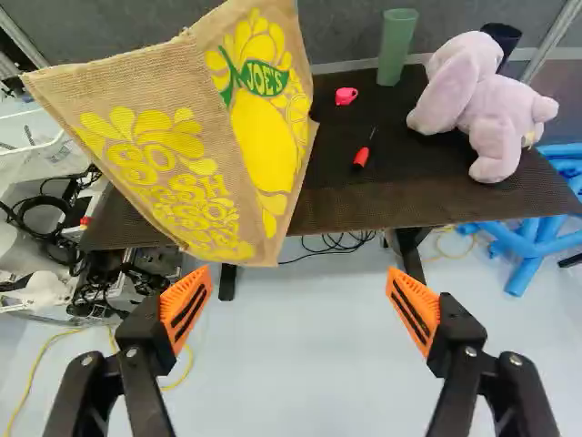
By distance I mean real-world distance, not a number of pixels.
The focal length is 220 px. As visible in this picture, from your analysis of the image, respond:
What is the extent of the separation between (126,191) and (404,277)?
33.7cm

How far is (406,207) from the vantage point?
45.3 centimetres

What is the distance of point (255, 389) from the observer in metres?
0.846

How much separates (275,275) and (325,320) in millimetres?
308

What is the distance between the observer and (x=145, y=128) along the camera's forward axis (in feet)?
0.718

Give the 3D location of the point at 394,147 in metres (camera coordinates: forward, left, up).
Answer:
(0.543, -0.235, 0.200)

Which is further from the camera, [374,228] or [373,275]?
[373,275]

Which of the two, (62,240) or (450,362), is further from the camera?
(62,240)

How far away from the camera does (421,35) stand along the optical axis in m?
0.762

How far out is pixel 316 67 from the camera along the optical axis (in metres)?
0.784

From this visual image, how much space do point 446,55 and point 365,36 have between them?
0.412 metres

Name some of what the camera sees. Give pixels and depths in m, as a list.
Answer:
- table (399, 196): 0.468 m
- green cup (397, 45): 0.587 m
- purple plush toy (486, 105): 0.419 m

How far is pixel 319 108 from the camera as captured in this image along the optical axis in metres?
0.652

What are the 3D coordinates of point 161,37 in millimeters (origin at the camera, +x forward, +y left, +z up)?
(767, 500, 686)

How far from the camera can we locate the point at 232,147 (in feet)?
0.811

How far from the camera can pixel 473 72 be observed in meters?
0.393

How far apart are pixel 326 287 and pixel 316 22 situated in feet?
3.223

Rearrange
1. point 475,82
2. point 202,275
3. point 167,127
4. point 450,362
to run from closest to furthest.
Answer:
point 450,362, point 202,275, point 167,127, point 475,82
